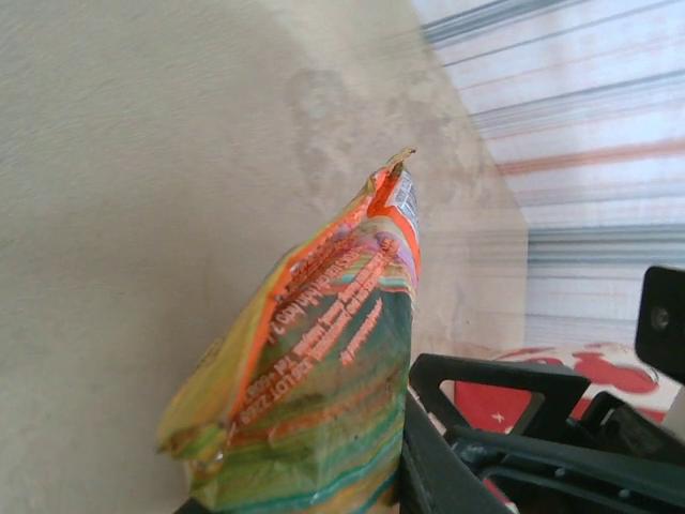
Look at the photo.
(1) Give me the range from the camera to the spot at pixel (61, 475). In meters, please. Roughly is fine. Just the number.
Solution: 0.11
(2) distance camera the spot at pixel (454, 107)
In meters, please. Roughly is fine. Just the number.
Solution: 0.41
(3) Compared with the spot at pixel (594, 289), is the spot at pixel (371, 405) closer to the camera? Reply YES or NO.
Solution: YES.
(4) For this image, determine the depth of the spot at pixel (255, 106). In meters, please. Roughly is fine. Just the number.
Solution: 0.18
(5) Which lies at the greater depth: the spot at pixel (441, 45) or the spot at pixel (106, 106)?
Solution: spot at pixel (441, 45)
